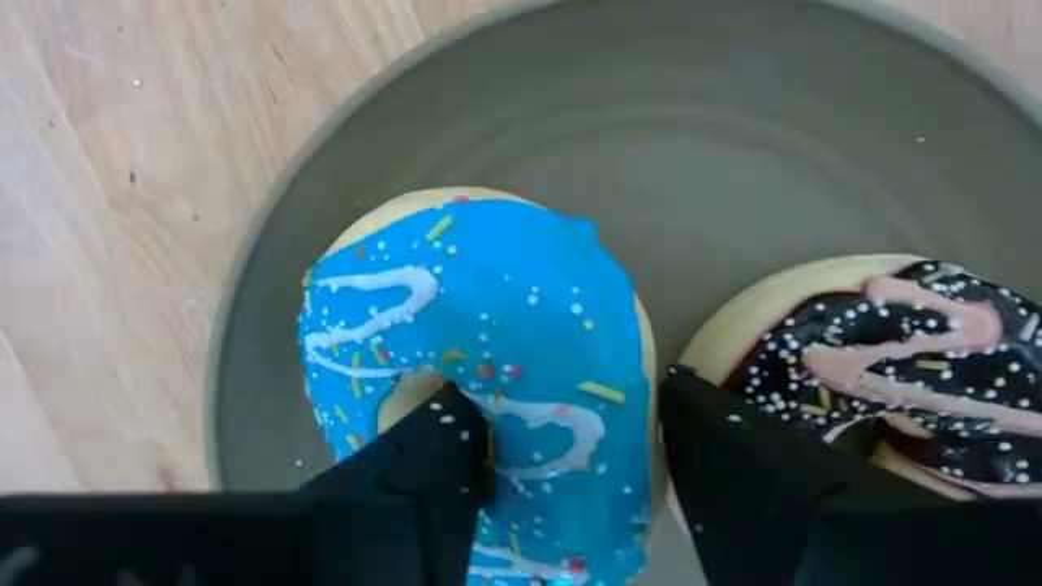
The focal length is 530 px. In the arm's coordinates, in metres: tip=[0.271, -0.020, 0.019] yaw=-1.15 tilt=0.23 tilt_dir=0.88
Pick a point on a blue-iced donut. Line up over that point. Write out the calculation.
Blue-iced donut: pixel (487, 383)
Where the gripper would land: (573, 385)
Error right in the picture ~ -0.015 m
Error up in the picture ~ 0.007 m
Picture right, in the arm's axes = (cos(yaw), sin(yaw)) = (cos(-1.15), sin(-1.15)) = (0.408, -0.913)
Picture up, in the arm's axes = (-sin(yaw), cos(yaw)) = (0.913, 0.408)
Move = error right * picture right + error up * picture up = -0.015 * (0.408, -0.913) + 0.007 * (0.913, 0.408) = (0.000, 0.017) m
Target = tip + move = (0.271, -0.020) + (0.000, 0.017) = (0.271, -0.003) m
Distance to move = sqrt(0.000**2 + 0.017**2) = 0.017 m
Lined up already (within 0.02 m)? 0.017 < 0.02, so yes
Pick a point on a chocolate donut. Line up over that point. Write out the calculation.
Chocolate donut: pixel (881, 367)
Where the gripper would land: (573, 385)
Error right in the picture ~ 0.054 m
Error up in the picture ~ 0.009 m
Picture right, in the arm's axes = (cos(yaw), sin(yaw)) = (cos(-1.15), sin(-1.15)) = (0.408, -0.913)
Picture up, in the arm's axes = (-sin(yaw), cos(yaw)) = (0.913, 0.408)
Move = error right * picture right + error up * picture up = 0.054 * (0.408, -0.913) + 0.009 * (0.913, 0.408) = (0.030, -0.046) m
Target = tip + move = (0.271, -0.020) + (0.030, -0.046) = (0.301, -0.066) m
Distance to move = sqrt(0.030**2 + (-0.046)**2) = 0.055 m
Lined up already (within 0.02 m)? 0.055 >= 0.02, so no
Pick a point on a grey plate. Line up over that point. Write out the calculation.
Grey plate: pixel (782, 113)
Where the gripper would land: (573, 385)
Error right in the picture ~ 0.047 m
Error up in the picture ~ 0.059 m
Picture right, in the arm's axes = (cos(yaw), sin(yaw)) = (cos(-1.15), sin(-1.15)) = (0.408, -0.913)
Picture up, in the arm's axes = (-sin(yaw), cos(yaw)) = (0.913, 0.408)
Move = error right * picture right + error up * picture up = 0.047 * (0.408, -0.913) + 0.059 * (0.913, 0.408) = (0.073, -0.019) m
Target = tip + move = (0.271, -0.020) + (0.073, -0.019) = (0.344, -0.039) m
Distance to move = sqrt(0.073**2 + (-0.019)**2) = 0.075 m
Lined up already (within 0.02 m)? 0.075 >= 0.02, so no
